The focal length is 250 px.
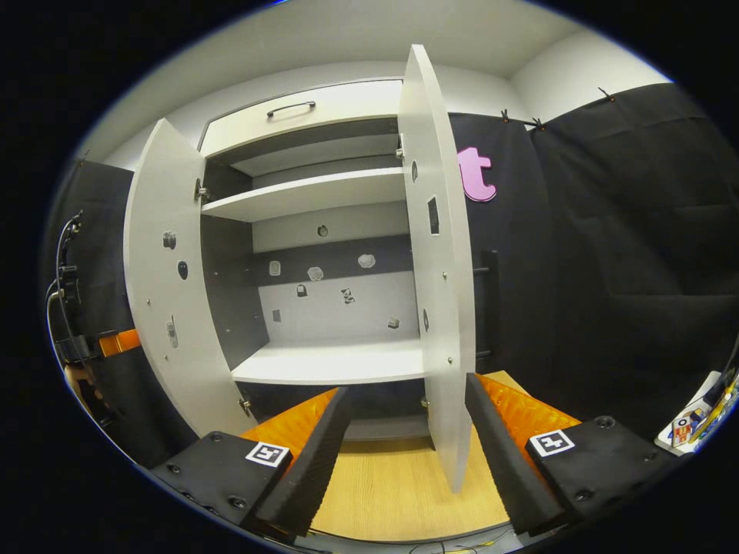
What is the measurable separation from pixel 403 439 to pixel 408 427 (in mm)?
93

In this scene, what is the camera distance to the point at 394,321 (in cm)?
92.1

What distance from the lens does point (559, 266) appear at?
1.076m

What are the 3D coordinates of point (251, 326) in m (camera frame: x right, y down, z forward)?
(-0.432, 0.197, 0.804)

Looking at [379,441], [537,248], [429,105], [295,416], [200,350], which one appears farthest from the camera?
[537,248]

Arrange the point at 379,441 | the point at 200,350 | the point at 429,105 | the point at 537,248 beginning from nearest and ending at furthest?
1. the point at 429,105
2. the point at 200,350
3. the point at 379,441
4. the point at 537,248

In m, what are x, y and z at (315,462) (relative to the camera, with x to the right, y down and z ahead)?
(-0.025, 0.084, 0.071)

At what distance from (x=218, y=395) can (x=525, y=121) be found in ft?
6.896

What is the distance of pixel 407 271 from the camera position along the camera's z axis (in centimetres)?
91.3

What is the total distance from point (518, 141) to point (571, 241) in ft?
2.403

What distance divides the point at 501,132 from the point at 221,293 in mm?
1581

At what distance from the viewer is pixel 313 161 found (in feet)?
2.558

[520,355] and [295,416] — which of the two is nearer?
[295,416]

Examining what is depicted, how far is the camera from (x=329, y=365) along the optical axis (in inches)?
25.72

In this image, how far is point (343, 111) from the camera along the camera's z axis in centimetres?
49.9

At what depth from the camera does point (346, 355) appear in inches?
28.35

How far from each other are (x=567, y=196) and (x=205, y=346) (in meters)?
1.685

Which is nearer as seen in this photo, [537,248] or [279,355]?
[279,355]

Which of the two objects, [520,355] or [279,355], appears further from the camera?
[520,355]

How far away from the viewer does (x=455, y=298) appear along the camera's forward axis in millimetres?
229

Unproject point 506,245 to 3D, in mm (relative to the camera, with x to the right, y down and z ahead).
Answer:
(669, -180, 1067)

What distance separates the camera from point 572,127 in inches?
28.38

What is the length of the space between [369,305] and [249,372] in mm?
502
